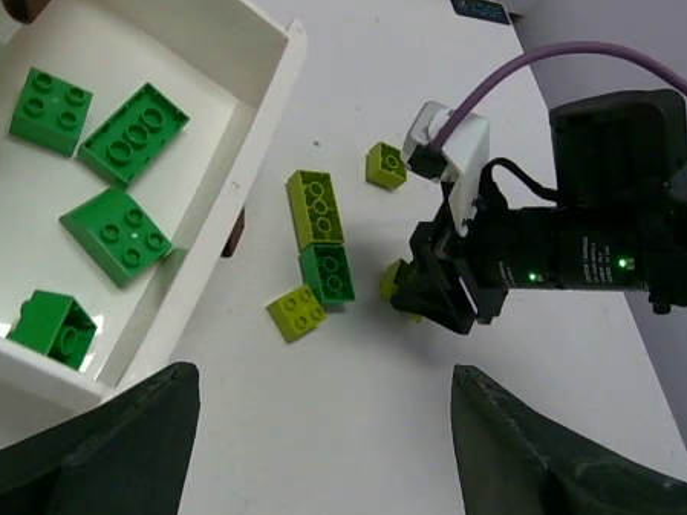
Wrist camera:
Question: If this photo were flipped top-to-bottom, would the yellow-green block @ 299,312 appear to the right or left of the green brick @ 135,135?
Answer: right

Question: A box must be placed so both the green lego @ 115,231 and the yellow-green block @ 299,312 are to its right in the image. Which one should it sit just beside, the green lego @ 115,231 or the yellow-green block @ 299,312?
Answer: the green lego

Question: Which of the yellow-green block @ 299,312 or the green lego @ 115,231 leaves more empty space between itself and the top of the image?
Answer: the yellow-green block

